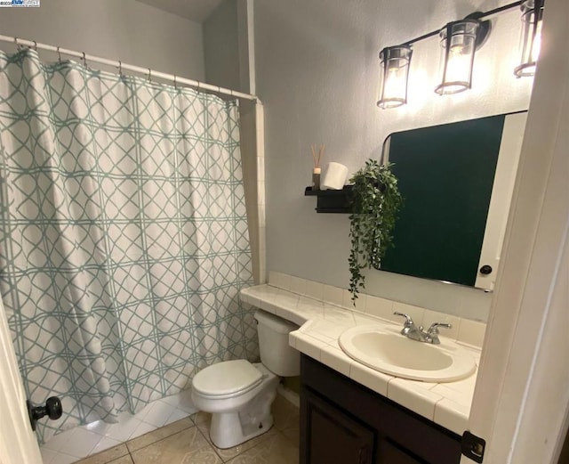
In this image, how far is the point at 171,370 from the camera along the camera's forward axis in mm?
1799

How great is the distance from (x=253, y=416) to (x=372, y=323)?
39.8 inches

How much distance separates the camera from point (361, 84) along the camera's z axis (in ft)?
4.52

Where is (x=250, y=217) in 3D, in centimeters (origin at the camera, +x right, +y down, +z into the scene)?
(-25, -10, 212)

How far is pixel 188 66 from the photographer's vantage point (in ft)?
7.66

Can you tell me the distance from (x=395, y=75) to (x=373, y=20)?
33cm

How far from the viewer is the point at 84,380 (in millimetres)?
1539

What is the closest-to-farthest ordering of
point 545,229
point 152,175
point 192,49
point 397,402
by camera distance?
point 545,229 → point 397,402 → point 152,175 → point 192,49

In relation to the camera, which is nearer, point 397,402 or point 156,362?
point 397,402

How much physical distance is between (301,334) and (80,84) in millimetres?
1557

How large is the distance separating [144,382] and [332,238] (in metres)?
1.40

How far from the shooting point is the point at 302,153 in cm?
172

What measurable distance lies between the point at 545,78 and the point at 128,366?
200 centimetres

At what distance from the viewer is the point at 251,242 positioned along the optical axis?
6.89 feet

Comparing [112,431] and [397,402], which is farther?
[112,431]

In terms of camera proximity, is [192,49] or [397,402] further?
[192,49]

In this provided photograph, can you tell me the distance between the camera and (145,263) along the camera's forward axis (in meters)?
1.63

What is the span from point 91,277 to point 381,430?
1492 millimetres

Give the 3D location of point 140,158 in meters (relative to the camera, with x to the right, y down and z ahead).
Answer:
(-0.78, -0.40, 1.56)

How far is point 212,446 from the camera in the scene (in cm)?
167

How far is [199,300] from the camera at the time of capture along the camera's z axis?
6.01ft

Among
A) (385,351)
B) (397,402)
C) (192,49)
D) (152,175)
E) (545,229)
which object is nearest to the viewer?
(545,229)

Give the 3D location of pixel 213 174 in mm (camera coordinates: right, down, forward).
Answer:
(-449, -367, 1822)
